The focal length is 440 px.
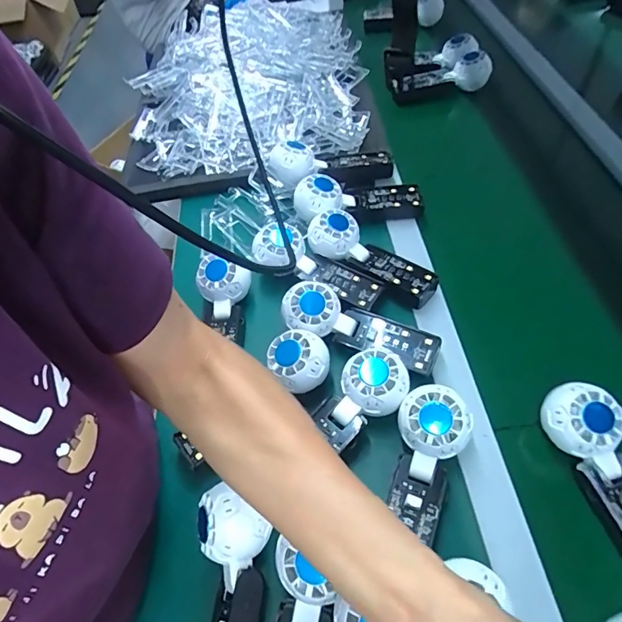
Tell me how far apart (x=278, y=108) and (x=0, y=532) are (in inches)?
29.22

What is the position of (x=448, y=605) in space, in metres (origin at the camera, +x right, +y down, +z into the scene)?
(0.064, 0.138, 0.208)

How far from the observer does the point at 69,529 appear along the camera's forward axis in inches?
7.42

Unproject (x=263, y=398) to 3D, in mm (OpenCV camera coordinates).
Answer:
(-30, 54, 275)

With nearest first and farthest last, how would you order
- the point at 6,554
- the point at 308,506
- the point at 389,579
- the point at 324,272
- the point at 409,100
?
the point at 6,554, the point at 389,579, the point at 308,506, the point at 324,272, the point at 409,100

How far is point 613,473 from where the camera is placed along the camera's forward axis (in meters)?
0.376

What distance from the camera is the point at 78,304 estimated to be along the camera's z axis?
198 millimetres

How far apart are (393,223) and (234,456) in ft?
1.401

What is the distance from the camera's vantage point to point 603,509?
0.362 metres

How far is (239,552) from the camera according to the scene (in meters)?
0.343

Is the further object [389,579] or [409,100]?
[409,100]

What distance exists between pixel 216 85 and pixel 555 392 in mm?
717

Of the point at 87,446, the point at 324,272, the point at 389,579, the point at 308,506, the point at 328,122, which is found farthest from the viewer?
the point at 328,122

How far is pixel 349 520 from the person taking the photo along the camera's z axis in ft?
0.790

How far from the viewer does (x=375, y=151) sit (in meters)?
0.675

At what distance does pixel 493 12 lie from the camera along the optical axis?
1.103 m

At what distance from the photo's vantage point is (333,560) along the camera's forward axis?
0.782 feet

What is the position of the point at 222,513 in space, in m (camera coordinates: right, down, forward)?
(-0.069, 0.158, 0.346)

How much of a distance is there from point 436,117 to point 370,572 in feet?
2.709

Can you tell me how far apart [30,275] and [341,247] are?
39.6 cm

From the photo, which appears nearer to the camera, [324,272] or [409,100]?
[324,272]

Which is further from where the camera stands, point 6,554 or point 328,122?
point 328,122

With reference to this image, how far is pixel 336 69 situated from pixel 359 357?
2.127ft
